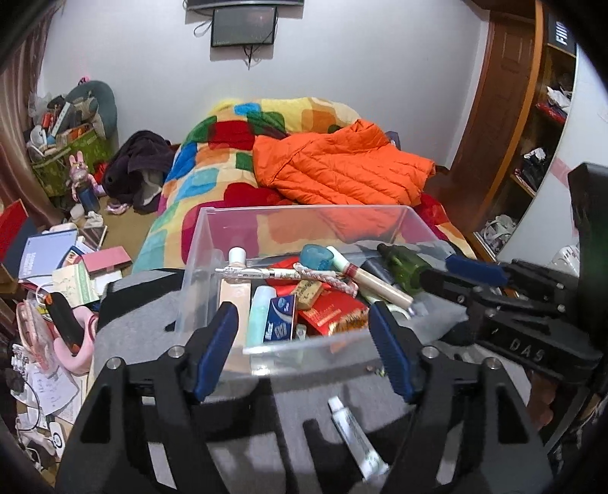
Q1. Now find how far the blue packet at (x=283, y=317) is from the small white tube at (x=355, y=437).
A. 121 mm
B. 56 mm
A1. A

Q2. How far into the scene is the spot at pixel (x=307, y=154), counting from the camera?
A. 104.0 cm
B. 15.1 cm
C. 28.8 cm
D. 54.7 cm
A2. D

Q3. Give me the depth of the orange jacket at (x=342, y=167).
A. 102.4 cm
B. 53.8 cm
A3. B

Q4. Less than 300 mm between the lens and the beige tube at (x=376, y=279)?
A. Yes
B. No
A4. A

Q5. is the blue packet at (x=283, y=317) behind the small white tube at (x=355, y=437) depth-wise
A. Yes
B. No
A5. A

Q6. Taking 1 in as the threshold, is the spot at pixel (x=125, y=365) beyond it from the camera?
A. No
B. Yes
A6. B

